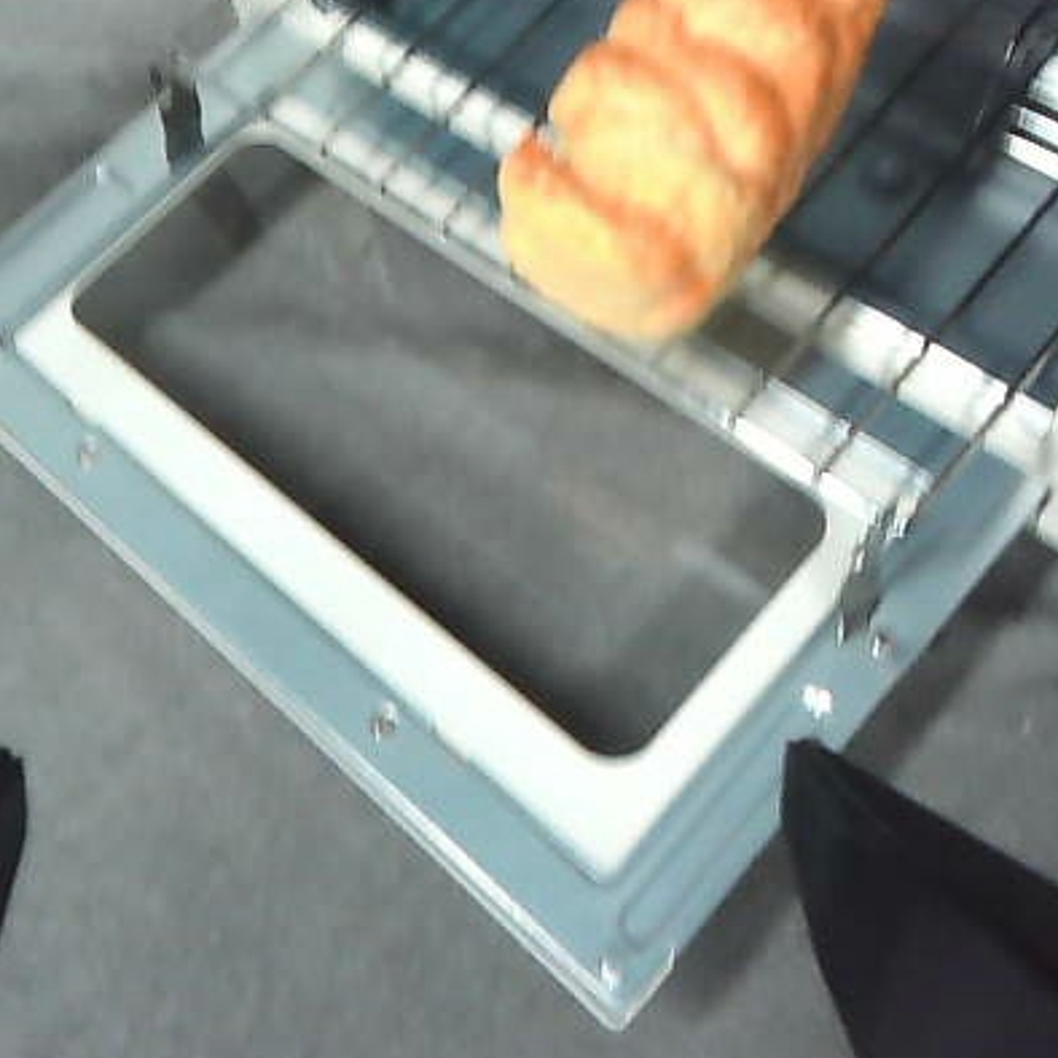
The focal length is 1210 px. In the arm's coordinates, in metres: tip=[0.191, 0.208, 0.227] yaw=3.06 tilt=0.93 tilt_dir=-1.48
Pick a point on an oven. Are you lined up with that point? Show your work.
Oven: at (551, 570)
Where the gripper would land if it went straight down: (592, 1041)
Gap right in the image ≈ -0.001 m
Gap up in the image ≈ 0.124 m
Image right, in the arm's axes = (cos(yaw), sin(yaw)) = (cos(3.06), sin(3.06)) = (-0.997, 0.082)
Image up, in the arm's axes = (-sin(yaw), cos(yaw)) = (-0.082, -0.997)
Move = gap right · image right + gap up · image up = -0.001 · (-0.997, 0.082) + 0.124 · (-0.082, -0.997) = (-0.009, -0.124) m
Target = tip + move = (0.191, 0.208) + (-0.009, -0.124) = (0.182, 0.084) m
Distance to move = √((-0.009)² + (-0.124)²) = 0.124 m
Lined up (within 0.02 m)? 0.124 ≥ 0.02, so no
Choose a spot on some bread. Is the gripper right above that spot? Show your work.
Bread: at (694, 119)
Where the gripper would land if it went straight down: (592, 1041)
Gap right in the image ≈ 0.046 m
Gap up in the image ≈ 0.164 m
Image right, in the arm's axes = (cos(yaw), sin(yaw)) = (cos(3.06), sin(3.06)) = (-0.997, 0.082)
Image up, in the arm's axes = (-sin(yaw), cos(yaw)) = (-0.082, -0.997)
Move = gap right · image right + gap up · image up = 0.046 · (-0.997, 0.082) + 0.164 · (-0.082, -0.997) = (-0.059, -0.160) m
Target = tip + move = (0.191, 0.208) + (-0.059, -0.160) = (0.132, 0.048) m
Distance to move = √((-0.059)² + (-0.160)²) = 0.171 m
Lined up (within 0.02 m)? 0.171 ≥ 0.02, so no
